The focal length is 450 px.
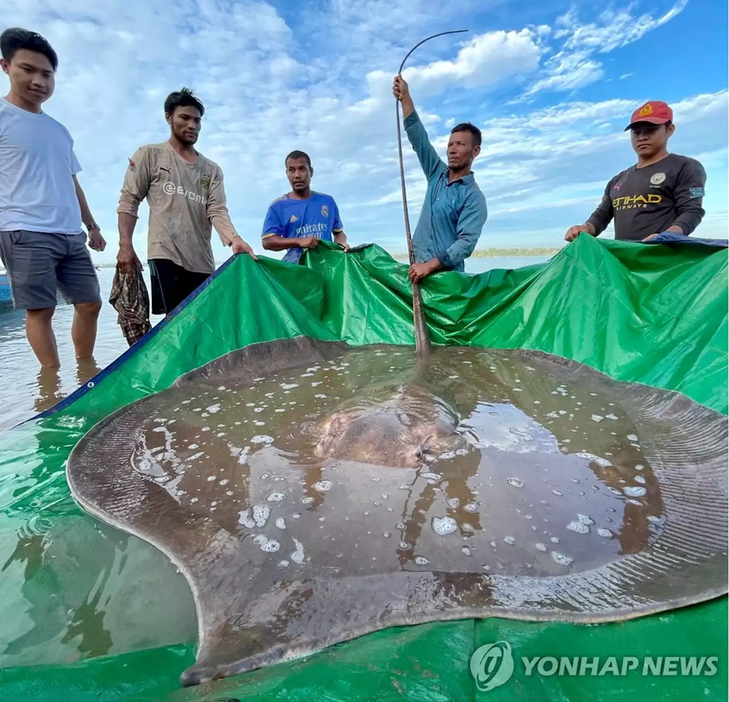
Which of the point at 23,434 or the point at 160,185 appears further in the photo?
the point at 160,185

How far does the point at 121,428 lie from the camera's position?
211 centimetres

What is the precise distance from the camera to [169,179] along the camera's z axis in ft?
12.7

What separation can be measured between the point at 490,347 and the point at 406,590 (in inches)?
111

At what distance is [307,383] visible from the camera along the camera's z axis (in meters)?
2.78

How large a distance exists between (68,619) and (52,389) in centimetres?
330

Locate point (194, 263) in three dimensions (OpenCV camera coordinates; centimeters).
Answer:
(-154, -79, 406)

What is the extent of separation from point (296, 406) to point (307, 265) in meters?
2.33

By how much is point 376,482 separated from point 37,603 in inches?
42.7

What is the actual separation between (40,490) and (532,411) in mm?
2292

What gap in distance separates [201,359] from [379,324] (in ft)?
5.29

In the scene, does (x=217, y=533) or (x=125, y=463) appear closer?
(x=217, y=533)

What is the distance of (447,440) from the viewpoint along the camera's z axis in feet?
5.85

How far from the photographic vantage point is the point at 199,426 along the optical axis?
2.12m

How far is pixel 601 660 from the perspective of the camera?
1011 mm

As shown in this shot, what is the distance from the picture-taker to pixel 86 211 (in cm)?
412

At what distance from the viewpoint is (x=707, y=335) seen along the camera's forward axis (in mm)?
2707

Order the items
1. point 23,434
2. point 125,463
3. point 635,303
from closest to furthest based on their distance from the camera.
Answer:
point 125,463
point 23,434
point 635,303

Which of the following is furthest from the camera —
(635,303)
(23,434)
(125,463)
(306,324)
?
(306,324)

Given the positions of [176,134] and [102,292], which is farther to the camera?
[102,292]

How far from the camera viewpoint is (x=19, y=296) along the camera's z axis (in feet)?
10.9

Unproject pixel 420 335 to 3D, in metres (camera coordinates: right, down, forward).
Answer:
(0.44, -0.12, 3.53)

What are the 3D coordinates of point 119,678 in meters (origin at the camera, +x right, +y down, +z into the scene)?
(-0.53, 0.71, 0.97)
